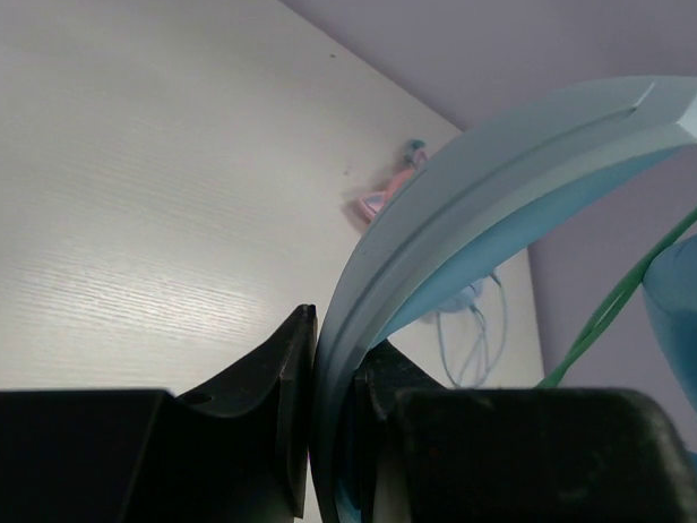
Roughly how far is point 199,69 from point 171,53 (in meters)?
0.028

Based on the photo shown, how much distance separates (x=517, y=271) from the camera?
2.548ft

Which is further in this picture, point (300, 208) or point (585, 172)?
point (300, 208)

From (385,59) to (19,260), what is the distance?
0.511 m

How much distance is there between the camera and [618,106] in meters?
0.079

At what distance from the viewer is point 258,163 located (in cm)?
44.9

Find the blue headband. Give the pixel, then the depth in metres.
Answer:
[461,216], 0.085 metres

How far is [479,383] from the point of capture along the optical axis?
61.0 cm

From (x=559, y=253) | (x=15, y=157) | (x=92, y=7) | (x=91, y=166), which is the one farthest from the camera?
(x=559, y=253)

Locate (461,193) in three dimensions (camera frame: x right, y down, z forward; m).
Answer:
(0.022, -0.013, 0.085)

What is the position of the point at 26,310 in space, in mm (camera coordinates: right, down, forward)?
(-210, 32, 286)

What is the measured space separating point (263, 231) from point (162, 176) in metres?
0.103

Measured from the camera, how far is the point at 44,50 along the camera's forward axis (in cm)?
33.6

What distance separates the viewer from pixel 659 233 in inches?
26.80

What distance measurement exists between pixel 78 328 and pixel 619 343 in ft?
2.388

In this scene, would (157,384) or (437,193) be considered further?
(157,384)

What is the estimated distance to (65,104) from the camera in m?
0.335

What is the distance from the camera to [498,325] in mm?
685
